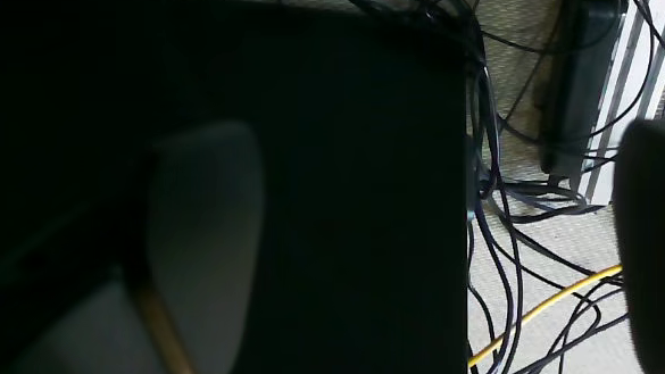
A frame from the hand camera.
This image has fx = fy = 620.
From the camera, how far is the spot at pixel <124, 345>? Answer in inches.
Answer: The distance from the camera to the spot at pixel <124, 345> is 3.3 in.
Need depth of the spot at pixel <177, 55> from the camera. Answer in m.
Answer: From where the picture was taken, the spot at pixel <177, 55> is about 0.562 m away.
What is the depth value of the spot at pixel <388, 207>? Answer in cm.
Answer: The camera sees the spot at pixel <388, 207> at a depth of 39.8 cm.
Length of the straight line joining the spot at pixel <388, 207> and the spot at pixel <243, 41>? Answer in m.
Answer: Taking depth into account, the spot at pixel <388, 207> and the spot at pixel <243, 41> are 0.260 m apart.
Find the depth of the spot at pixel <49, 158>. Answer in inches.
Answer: Looking through the camera, the spot at pixel <49, 158> is about 17.8 in away.
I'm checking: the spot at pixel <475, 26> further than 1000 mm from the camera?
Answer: no
